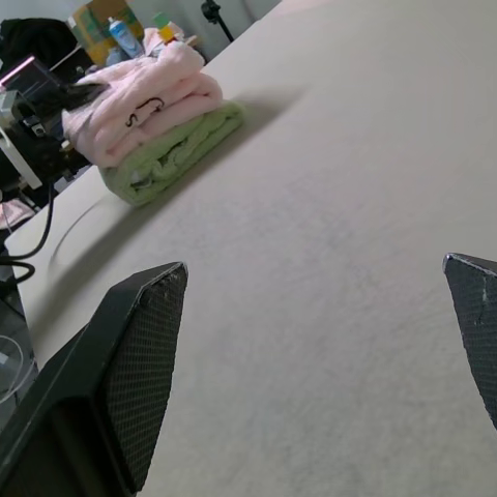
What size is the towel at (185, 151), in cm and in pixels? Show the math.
Physical size ~ 16.2 cm
Edges: (112, 191), (243, 121)
Size in pixels = sqrt((243 - 112)**2 + (191 - 121)**2) = 149 px
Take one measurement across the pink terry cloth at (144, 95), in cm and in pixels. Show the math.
Physical size ~ 15.2 cm
Edges: (69, 139), (203, 62)
Size in pixels = sqrt((203 - 69)**2 + (139 - 62)**2) = 155 px
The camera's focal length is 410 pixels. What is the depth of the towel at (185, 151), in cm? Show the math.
Distance = focal length * physical size / size in pixels = 410 * 16.2 / 149 = 44.6 cm
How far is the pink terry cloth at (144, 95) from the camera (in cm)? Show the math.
Distance = focal length * physical size / size in pixels = 410 * 15.2 / 155 = 40.2 cm
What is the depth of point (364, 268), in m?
0.222
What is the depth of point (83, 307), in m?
0.357
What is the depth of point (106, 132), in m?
0.388
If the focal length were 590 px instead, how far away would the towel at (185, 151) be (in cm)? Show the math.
Distance = focal length * physical size / size in pixels = 590 * 16.2 / 149 = 64.1 cm
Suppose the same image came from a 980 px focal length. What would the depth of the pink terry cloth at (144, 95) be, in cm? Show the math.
Distance = focal length * physical size / size in pixels = 980 * 15.2 / 155 = 96.1 cm
